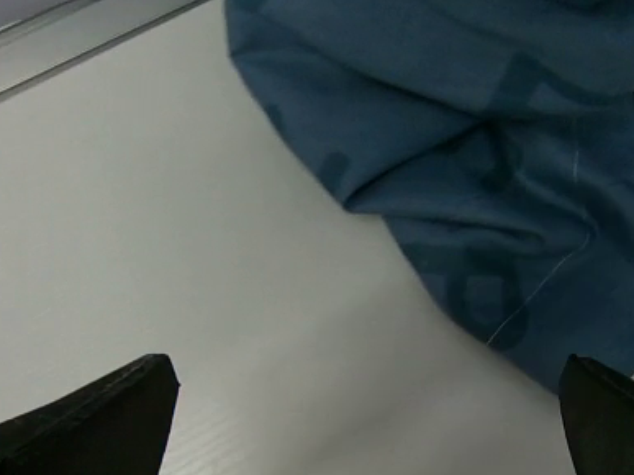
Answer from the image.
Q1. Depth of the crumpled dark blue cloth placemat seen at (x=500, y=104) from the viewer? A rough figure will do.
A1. 23 centimeters

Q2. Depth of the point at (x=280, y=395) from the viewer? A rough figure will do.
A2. 26 centimeters

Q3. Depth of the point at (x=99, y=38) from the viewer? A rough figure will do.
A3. 31 centimeters

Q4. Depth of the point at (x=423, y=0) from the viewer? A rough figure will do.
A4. 21 centimeters

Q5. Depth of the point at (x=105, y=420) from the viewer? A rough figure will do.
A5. 11 centimeters

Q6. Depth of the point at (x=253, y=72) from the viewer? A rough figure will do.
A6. 27 centimeters

